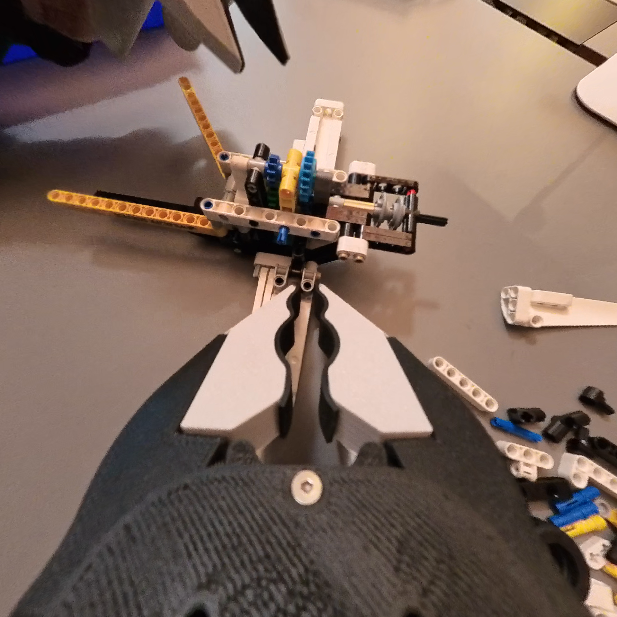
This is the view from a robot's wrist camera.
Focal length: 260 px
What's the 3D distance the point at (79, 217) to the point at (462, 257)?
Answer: Approximately 26.9 cm.
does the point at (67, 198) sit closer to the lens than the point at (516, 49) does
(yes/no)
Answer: Yes.
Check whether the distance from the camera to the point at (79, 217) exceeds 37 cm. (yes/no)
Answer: No.
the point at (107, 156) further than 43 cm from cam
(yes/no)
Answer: No.
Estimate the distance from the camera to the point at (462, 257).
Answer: Approximately 17.7 cm.
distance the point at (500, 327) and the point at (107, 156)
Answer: Approximately 30.8 cm.
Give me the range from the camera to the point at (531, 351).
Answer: Approximately 15.6 cm.
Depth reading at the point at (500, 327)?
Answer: Approximately 16.1 cm.
